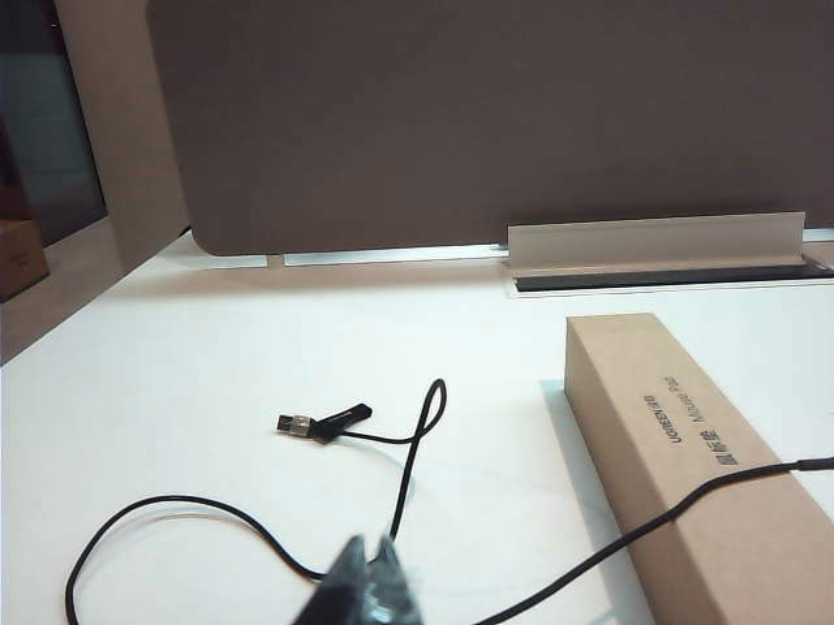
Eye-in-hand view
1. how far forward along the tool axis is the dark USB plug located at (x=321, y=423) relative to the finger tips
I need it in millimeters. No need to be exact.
280 mm
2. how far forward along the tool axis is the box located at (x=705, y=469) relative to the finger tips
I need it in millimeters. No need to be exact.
149 mm
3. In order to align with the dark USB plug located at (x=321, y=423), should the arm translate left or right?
Left
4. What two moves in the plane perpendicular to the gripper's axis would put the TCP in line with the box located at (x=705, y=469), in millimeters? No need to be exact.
Right 140 mm, down 123 mm
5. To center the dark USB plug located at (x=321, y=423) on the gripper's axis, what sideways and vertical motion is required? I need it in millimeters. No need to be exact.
Left 73 mm, down 205 mm
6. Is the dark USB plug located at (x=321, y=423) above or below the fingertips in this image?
Above
